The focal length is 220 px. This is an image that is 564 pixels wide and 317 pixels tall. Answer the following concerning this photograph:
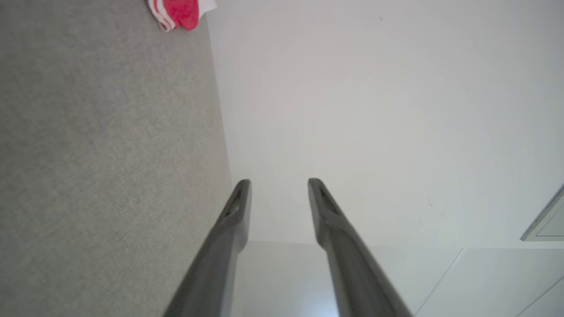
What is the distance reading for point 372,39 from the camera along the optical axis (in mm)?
454

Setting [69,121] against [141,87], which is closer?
[69,121]

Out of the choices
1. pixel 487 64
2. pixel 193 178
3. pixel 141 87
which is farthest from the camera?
pixel 487 64

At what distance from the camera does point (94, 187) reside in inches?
5.65

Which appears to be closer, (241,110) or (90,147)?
(90,147)

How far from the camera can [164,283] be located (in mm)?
221

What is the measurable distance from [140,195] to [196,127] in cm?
12.5

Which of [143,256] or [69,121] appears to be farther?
[143,256]

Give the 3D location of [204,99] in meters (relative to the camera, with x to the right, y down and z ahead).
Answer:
(-0.110, -0.077, 0.315)

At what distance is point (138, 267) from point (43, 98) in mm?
148

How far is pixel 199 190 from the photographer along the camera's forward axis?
294 mm

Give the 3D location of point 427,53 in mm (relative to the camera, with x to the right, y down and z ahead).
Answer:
(304, -206, 442)

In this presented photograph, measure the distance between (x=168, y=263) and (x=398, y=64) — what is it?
1.786 ft

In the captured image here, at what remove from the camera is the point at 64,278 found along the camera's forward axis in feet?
0.415

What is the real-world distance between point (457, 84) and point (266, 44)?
42.4 cm

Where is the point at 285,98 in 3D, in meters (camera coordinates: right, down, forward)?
(0.011, -0.134, 0.542)

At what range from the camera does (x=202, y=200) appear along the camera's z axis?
303 mm

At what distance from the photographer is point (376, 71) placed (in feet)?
1.603

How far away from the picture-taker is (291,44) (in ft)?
1.569

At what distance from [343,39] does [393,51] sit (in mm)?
110

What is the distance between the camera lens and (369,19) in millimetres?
436

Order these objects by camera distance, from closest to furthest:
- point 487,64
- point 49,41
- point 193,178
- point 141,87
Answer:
point 49,41 < point 141,87 < point 193,178 < point 487,64

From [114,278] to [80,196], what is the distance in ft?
0.244
